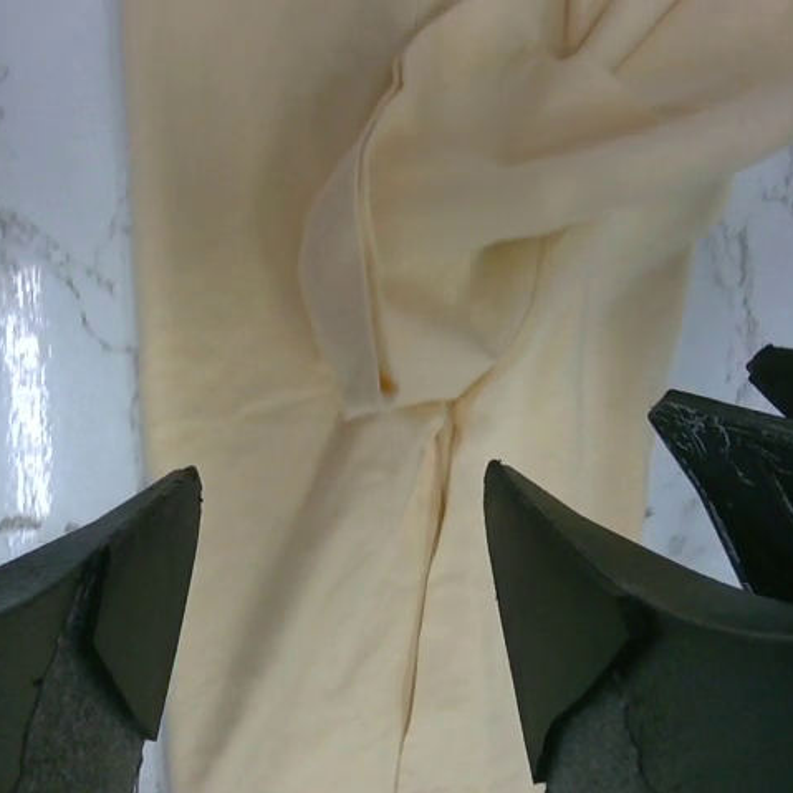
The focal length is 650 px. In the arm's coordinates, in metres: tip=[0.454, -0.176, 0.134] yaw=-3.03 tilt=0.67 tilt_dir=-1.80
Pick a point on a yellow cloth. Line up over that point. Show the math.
Yellow cloth: at (413, 265)
Going straight down, the gripper lands at: (269, 379)
Error right in the picture ≈ 0.047 m
Error up in the picture ≈ 0.044 m
Picture right, in the arm's axes = (cos(yaw), sin(yaw)) = (cos(-3.03), sin(-3.03)) = (-0.994, -0.111)
Picture up, in the arm's axes = (-sin(yaw), cos(yaw)) = (0.111, -0.994)
Move = error right × picture right + error up × picture up = 0.047 × (-0.994, -0.111) + 0.044 × (0.111, -0.994) = (-0.042, -0.049) m
Target = tip + move = (0.454, -0.176) + (-0.042, -0.049) = (0.412, -0.225) m
Distance to move = √((-0.042)² + (-0.049)²) = 0.065 m
Already lined up (within 0.02 m)? 0.065 ≥ 0.02, so no
